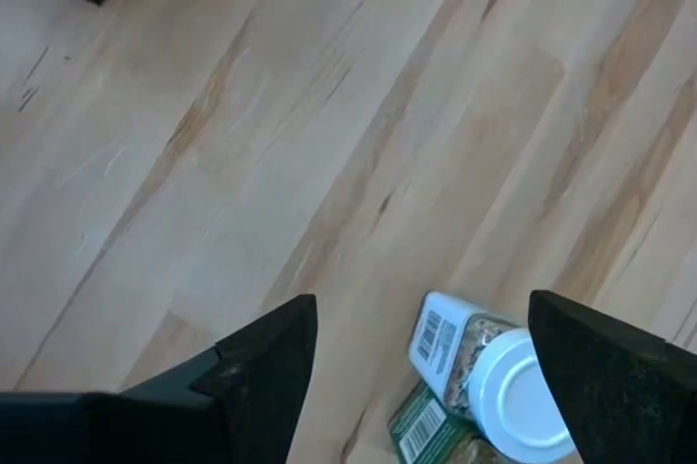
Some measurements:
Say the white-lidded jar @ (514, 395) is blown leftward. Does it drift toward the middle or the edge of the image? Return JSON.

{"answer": "the middle"}

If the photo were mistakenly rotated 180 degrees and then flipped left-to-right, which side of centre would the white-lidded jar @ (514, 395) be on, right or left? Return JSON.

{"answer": "right"}

